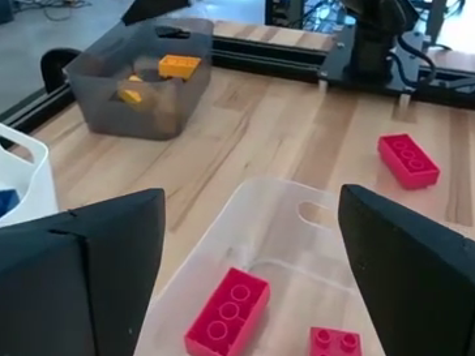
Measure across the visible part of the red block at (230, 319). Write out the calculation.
Actual size ≈ 3.7 cm
Endpoints: (206, 304), (252, 333)
Size in pixels = √((252 − 206)² + (333 − 304)²) = 54 px
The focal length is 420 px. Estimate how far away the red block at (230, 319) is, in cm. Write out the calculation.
Distance = focal length × actual size / size in pixels = 420 × 3.7 / 54 = 28.8 cm
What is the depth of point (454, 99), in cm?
53.9
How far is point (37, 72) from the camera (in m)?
2.611
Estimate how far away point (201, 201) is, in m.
0.420
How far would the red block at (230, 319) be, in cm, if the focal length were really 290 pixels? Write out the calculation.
Distance = focal length × actual size / size in pixels = 290 × 3.7 / 54 = 19.9 cm
